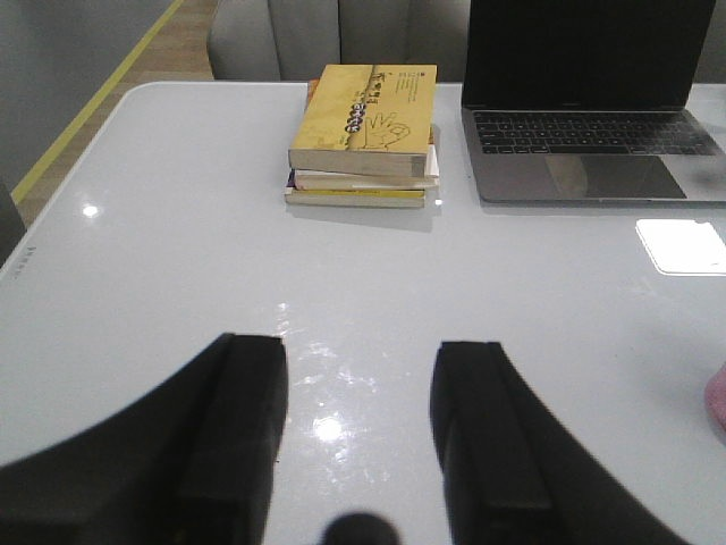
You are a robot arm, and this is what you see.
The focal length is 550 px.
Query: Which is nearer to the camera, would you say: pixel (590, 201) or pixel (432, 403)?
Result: pixel (432, 403)
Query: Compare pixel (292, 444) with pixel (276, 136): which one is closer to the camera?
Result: pixel (292, 444)
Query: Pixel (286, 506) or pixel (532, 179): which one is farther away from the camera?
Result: pixel (532, 179)
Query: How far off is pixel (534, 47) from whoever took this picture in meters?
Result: 0.71
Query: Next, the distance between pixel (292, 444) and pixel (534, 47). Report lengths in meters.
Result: 0.57
